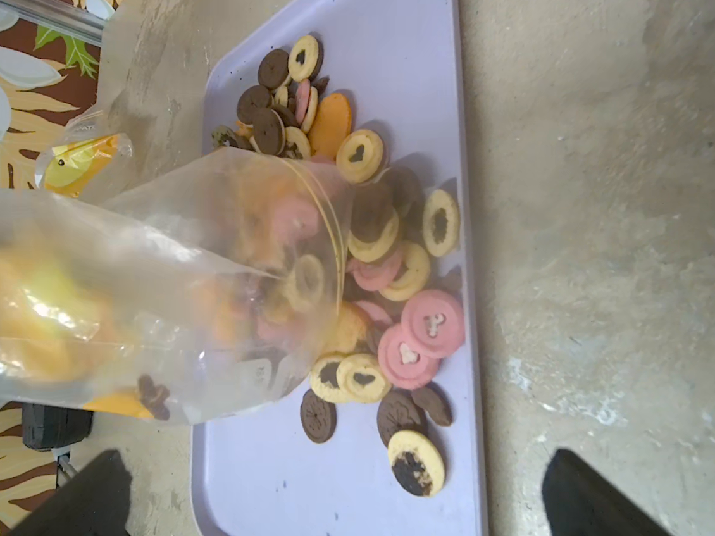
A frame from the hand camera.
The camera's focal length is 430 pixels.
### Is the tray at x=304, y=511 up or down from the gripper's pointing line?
down

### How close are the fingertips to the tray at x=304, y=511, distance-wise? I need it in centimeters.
21.5

